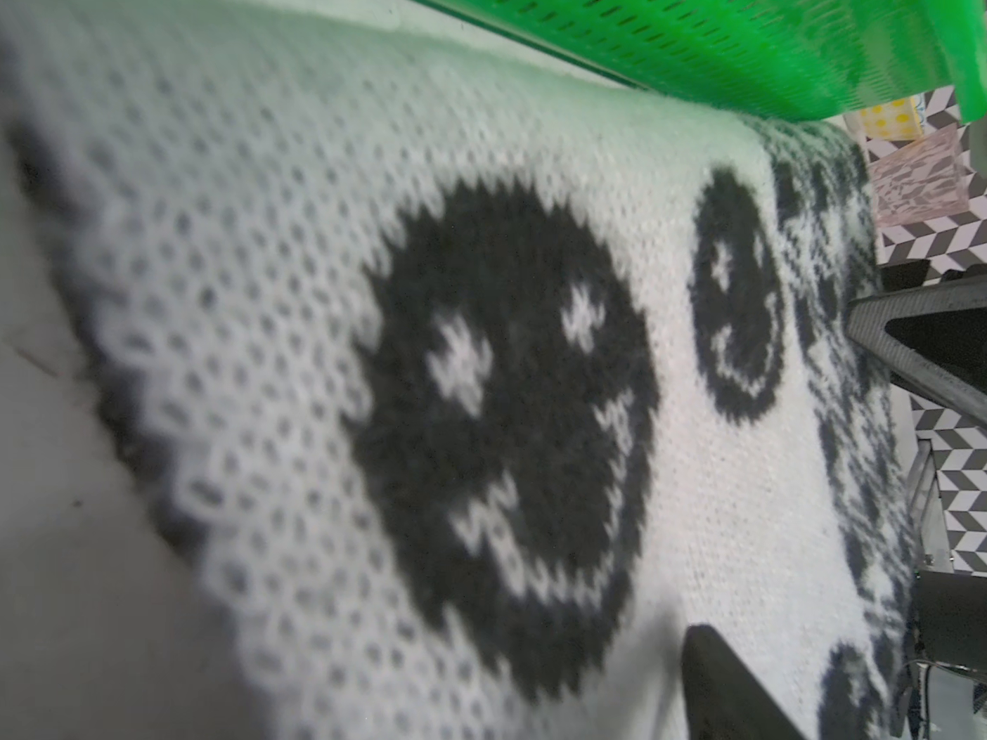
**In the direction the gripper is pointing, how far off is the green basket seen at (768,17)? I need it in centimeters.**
Close to 9 centimeters.

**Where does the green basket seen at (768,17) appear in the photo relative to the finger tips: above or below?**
The green basket seen at (768,17) appears above the finger tips in the photo.

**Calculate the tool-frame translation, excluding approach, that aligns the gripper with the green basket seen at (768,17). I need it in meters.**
It's 0.07 meters right and 0.11 meters up.

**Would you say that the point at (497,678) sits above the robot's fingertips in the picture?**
No.

